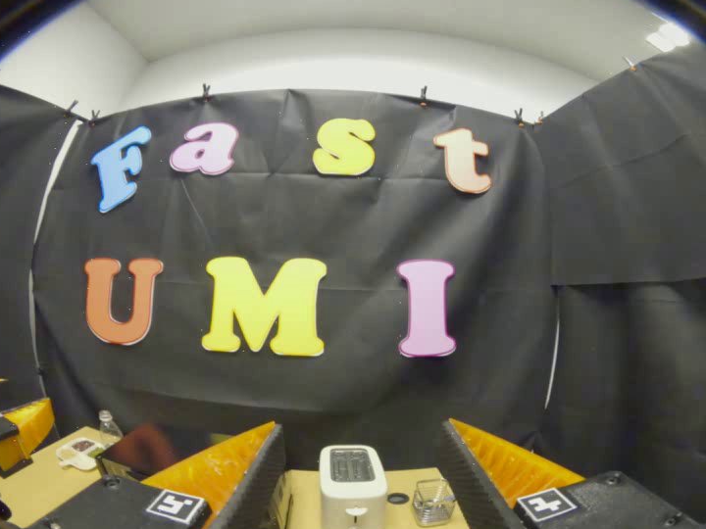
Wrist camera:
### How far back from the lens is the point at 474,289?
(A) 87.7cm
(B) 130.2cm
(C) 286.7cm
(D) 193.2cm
A

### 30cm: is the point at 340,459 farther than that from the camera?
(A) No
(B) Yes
B

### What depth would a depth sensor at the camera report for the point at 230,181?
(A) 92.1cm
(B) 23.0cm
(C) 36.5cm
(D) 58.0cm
A

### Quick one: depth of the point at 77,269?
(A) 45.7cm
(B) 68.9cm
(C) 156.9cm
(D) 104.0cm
B

